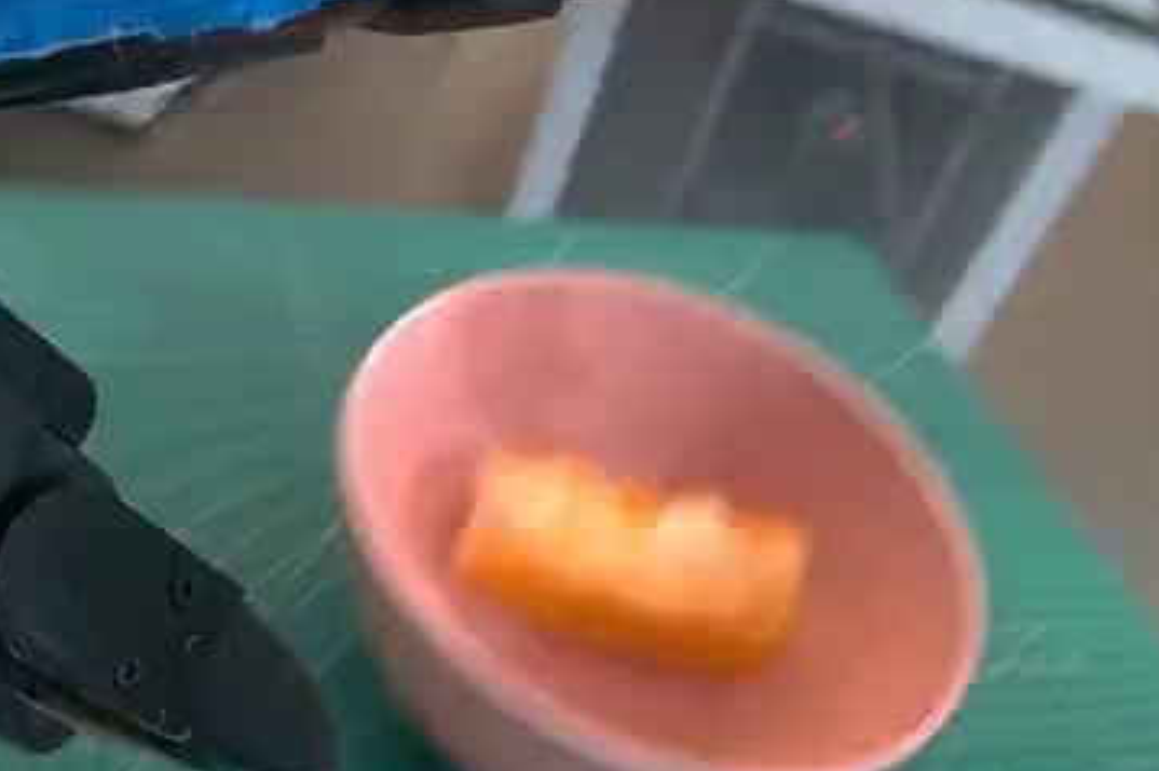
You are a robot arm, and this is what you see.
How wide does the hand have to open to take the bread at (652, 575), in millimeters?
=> 51 mm
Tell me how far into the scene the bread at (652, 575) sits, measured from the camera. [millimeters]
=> 399 mm
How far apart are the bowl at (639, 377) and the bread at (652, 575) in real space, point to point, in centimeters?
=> 8.5 cm
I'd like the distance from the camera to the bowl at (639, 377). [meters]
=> 0.463 m
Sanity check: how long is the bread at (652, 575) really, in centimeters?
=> 10.8 cm
